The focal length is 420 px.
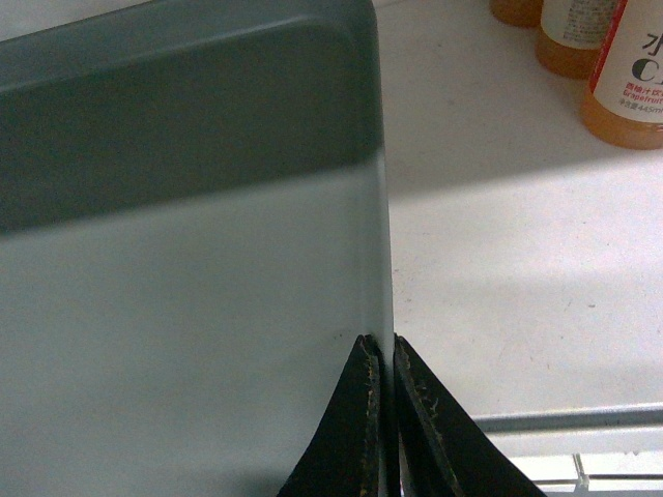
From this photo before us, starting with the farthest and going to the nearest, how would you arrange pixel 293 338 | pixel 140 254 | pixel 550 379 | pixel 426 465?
1. pixel 550 379
2. pixel 140 254
3. pixel 293 338
4. pixel 426 465

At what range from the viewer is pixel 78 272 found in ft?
0.45

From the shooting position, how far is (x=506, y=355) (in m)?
0.21

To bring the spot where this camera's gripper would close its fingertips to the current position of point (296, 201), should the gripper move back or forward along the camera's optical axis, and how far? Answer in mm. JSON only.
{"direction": "forward", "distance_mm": 29}

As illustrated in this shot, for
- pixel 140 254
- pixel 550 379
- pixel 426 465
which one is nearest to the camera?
pixel 426 465

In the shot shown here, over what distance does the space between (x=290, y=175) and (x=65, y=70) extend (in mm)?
136

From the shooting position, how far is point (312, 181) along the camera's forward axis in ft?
0.43

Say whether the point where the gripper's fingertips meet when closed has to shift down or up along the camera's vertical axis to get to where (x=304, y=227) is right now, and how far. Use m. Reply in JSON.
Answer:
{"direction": "up", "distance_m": 0.032}

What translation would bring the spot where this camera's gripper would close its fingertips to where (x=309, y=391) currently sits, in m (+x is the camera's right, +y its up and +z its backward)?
(-0.016, -0.011, -0.003)

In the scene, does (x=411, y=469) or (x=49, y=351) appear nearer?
(x=411, y=469)

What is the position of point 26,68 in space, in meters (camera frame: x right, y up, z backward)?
(-0.143, 0.087, -0.189)

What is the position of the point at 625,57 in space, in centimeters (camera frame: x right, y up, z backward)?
(15.1, 10.6, -21.8)

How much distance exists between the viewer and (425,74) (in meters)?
0.33

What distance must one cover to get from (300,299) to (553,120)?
24.4cm

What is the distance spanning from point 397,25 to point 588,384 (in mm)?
320

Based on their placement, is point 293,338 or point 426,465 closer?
point 426,465

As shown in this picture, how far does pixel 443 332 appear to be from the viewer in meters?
0.22

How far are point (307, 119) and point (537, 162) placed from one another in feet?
0.59

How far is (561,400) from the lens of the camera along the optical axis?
0.19m

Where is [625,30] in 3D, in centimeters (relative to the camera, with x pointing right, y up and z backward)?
(14.6, 11.6, -21.1)

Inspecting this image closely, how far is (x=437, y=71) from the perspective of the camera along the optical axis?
1.064 feet

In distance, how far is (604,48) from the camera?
0.758 ft

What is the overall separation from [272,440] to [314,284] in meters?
0.04

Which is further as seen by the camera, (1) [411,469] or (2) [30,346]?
(2) [30,346]

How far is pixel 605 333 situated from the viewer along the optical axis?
0.659ft

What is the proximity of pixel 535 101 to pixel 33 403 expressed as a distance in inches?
12.50

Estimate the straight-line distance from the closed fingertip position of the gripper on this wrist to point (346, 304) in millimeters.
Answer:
16
